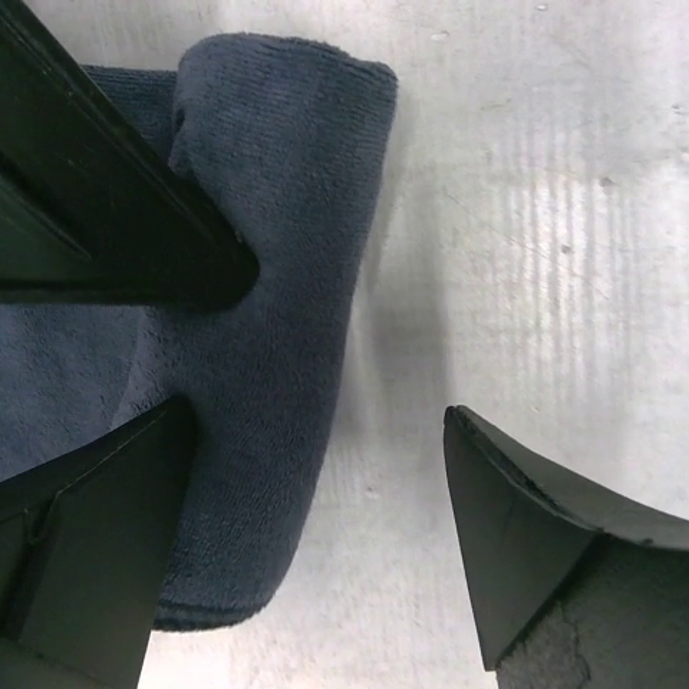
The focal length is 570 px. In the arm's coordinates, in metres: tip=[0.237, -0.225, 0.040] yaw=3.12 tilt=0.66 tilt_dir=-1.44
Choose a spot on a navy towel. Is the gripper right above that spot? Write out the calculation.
Navy towel: pixel (276, 122)
Going straight down, the gripper lands at: (316, 415)
Gap right in the image ~ -0.008 m
Gap up in the image ~ 0.072 m
Image right, in the arm's axes = (cos(yaw), sin(yaw)) = (cos(3.12), sin(3.12)) = (-1.000, 0.022)
Image up, in the arm's axes = (-sin(yaw), cos(yaw)) = (-0.022, -1.000)
Move = gap right * image right + gap up * image up = -0.008 * (-1.000, 0.022) + 0.072 * (-0.022, -1.000) = (0.006, -0.072) m
New position = tip + move = (0.237, -0.225) + (0.006, -0.072) = (0.243, -0.297) m
Distance to move = sqrt(0.006**2 + (-0.072)**2) = 0.072 m
Lined up (within 0.02 m)? 0.072 >= 0.02, so no
